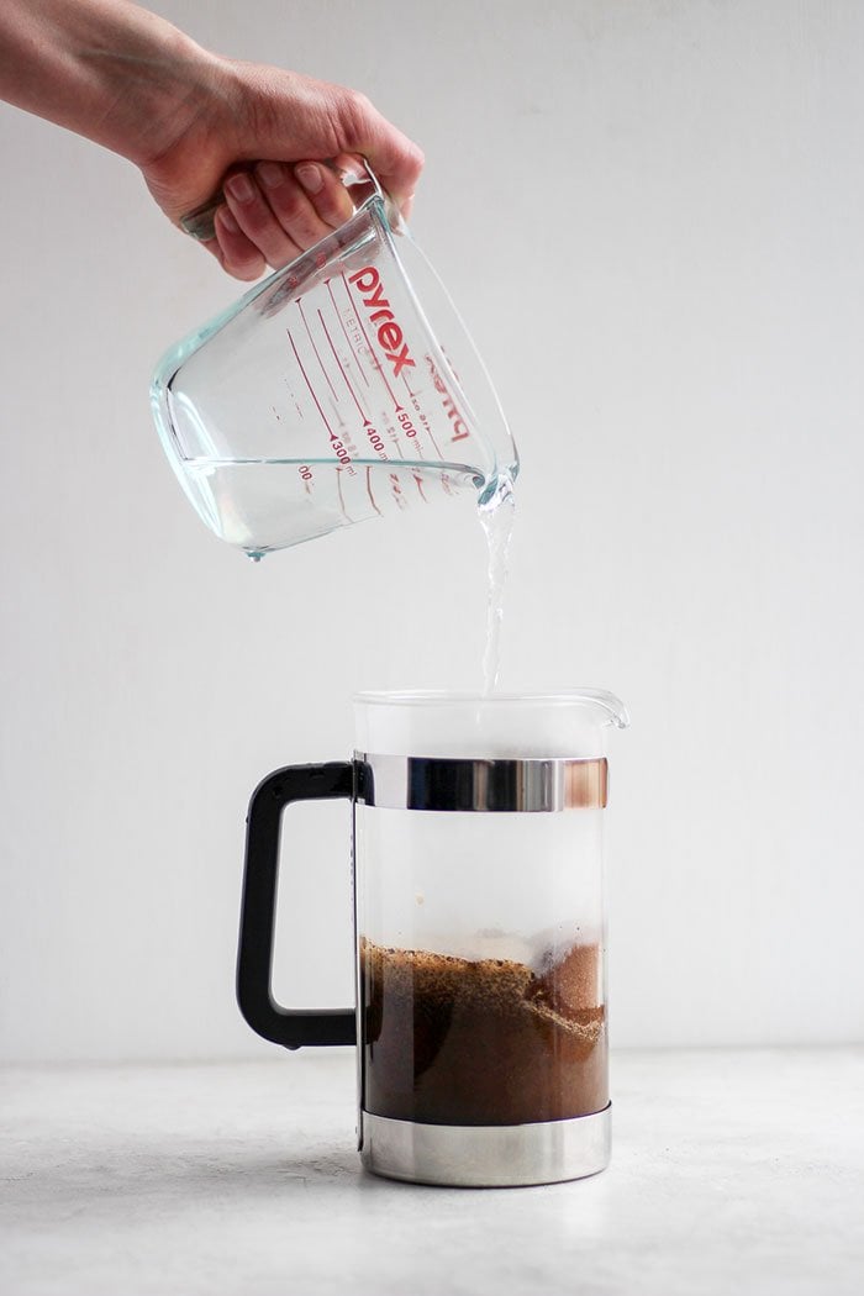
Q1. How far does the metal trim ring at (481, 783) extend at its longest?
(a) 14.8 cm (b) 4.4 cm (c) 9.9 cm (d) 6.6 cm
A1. (c) 9.9 cm

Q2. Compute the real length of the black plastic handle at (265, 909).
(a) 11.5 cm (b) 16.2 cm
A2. (a) 11.5 cm

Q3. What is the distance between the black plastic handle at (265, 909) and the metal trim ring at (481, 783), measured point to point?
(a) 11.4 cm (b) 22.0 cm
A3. (a) 11.4 cm

